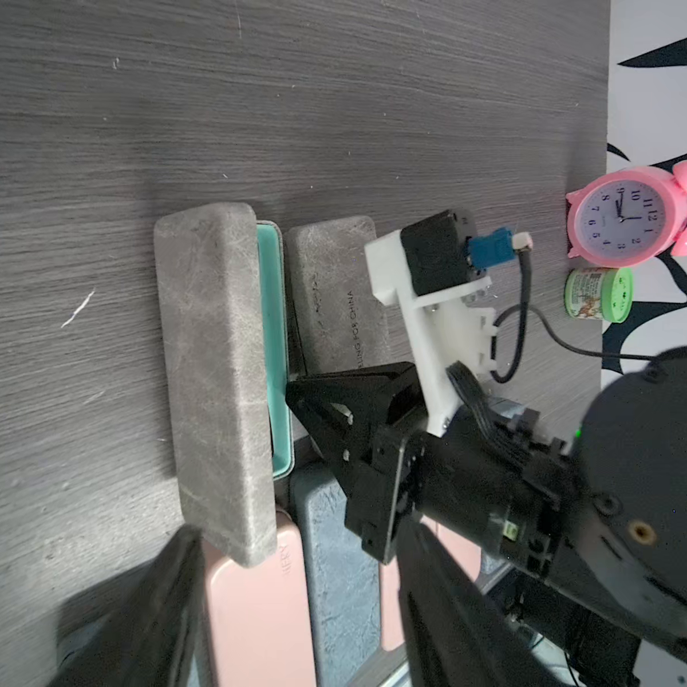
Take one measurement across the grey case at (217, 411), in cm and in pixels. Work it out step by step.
Actual span ≈ 16.0 cm
Edges: (203, 206), (228, 555)
Apparent span = √((228 - 203)² + (555 - 206)²) = 350 px
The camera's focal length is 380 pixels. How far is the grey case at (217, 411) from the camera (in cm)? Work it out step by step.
Distance from the camera = focal length · actual span / apparent span = 380 · 16.0 / 350 = 17.4 cm
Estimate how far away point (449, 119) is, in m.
0.353
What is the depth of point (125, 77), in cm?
20.6
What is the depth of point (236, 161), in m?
0.244
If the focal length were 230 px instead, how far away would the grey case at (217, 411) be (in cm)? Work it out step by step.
Distance from the camera = focal length · actual span / apparent span = 230 · 16.0 / 350 = 10.5 cm
